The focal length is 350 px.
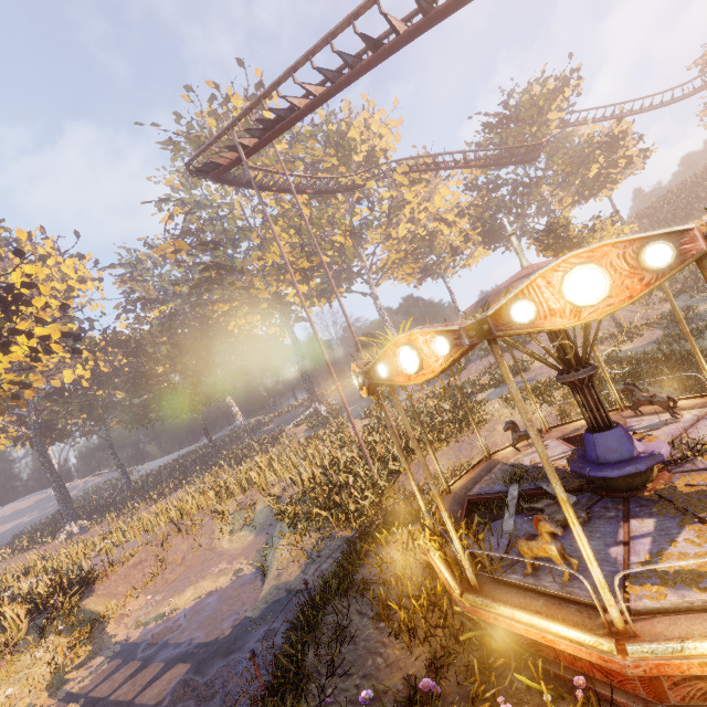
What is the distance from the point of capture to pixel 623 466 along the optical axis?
5957 mm

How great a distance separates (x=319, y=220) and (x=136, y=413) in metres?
29.0

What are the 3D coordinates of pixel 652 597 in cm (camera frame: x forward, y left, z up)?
(402, -340, -277)

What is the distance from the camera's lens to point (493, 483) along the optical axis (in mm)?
8633

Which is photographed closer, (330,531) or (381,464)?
(330,531)

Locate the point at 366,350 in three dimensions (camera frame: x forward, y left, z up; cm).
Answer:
(4400, -158, 34)

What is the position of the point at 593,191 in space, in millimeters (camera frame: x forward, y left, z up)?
(32625, -22175, 14936)

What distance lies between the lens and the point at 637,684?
3.85 meters

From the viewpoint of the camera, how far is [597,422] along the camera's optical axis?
661 cm

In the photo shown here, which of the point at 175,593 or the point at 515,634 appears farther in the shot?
the point at 175,593

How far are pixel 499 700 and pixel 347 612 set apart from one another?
361 cm

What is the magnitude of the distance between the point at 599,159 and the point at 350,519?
35884 mm

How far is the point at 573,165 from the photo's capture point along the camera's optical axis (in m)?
29.7

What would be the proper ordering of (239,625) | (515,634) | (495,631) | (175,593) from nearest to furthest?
1. (515,634)
2. (495,631)
3. (239,625)
4. (175,593)

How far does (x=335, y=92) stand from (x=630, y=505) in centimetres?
1471

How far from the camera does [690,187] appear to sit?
129ft

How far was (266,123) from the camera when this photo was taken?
48.1 feet

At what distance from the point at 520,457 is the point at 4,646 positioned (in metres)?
19.2

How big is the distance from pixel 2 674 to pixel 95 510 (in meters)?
39.0

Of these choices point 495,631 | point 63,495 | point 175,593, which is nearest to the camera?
point 495,631

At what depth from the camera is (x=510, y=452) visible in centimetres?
992

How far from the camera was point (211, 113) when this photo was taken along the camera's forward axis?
42281 millimetres
